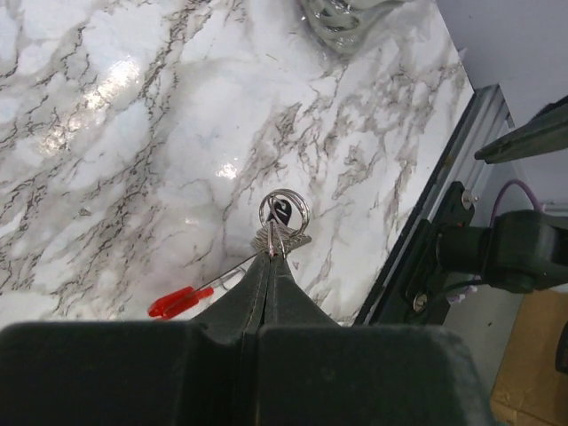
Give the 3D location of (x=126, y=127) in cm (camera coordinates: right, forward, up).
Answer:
(-11.1, 23.9, 6.2)

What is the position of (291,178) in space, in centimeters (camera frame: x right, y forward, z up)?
(0.5, 32.6, 3.6)

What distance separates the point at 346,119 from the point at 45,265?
29.6 cm

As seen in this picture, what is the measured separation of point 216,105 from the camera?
27.9 cm

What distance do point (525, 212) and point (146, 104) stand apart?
0.397 metres

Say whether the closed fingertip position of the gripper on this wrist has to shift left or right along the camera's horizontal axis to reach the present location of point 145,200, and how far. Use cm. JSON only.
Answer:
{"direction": "left", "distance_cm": 9.4}

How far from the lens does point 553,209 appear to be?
0.673m

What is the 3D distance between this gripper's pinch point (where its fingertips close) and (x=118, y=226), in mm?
140

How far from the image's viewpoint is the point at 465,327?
1.751 ft

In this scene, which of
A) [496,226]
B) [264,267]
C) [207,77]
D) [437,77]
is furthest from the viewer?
[437,77]

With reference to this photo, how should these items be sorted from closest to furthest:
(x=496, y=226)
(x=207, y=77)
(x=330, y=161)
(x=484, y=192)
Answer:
(x=207, y=77)
(x=330, y=161)
(x=496, y=226)
(x=484, y=192)

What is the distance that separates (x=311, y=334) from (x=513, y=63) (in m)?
0.648

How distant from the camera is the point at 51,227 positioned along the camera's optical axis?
0.702 feet

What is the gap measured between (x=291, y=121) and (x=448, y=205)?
0.283m

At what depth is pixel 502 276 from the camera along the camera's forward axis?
37.6 cm

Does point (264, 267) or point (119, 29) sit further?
point (119, 29)

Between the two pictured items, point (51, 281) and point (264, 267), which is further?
point (51, 281)

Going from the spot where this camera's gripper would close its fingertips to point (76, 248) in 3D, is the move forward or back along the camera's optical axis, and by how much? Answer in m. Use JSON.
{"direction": "forward", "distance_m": 0.073}

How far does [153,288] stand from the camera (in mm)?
252

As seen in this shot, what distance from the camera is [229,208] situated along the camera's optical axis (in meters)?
0.288

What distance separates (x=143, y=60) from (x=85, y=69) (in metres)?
0.039

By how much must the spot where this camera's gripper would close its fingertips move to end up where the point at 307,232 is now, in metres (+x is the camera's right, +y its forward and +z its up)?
(0.027, 0.190, 0.004)

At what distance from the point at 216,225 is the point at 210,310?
0.199 m

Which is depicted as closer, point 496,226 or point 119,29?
point 119,29

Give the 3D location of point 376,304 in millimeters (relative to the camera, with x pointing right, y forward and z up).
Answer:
(107, 411, -104)

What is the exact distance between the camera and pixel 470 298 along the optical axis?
1.776 feet

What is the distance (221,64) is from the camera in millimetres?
280
